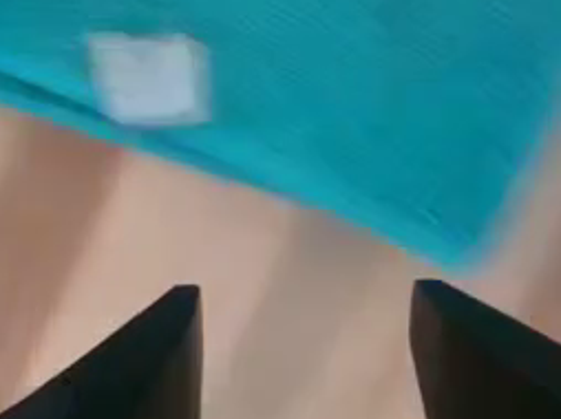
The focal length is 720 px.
the white tag est. width ... 1.1 in.
